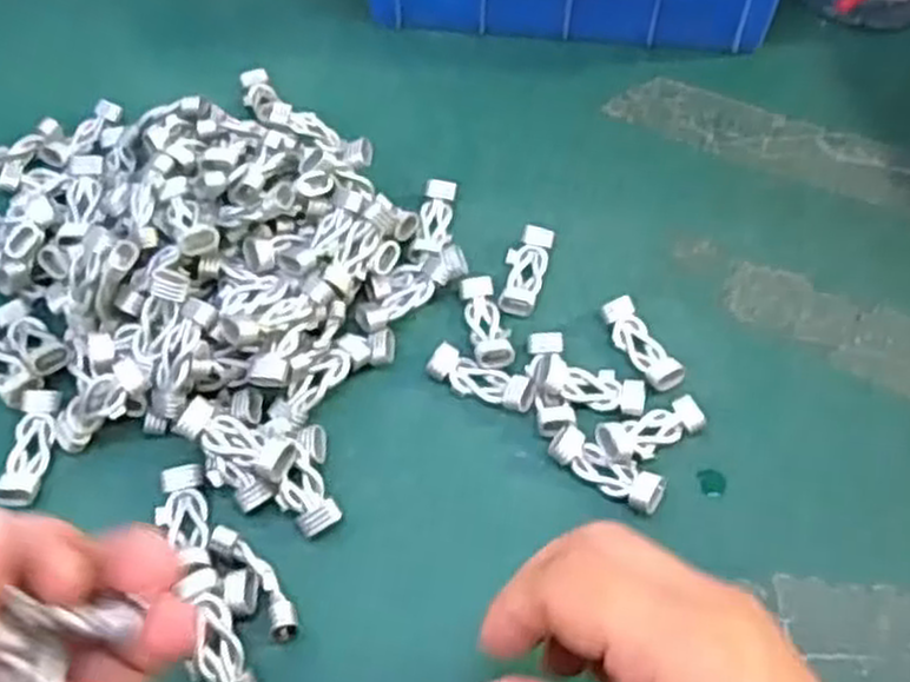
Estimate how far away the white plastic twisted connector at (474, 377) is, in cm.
37.1
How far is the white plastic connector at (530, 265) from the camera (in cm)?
40.8
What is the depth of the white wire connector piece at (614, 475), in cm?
34.8
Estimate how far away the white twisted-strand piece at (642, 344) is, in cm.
38.2
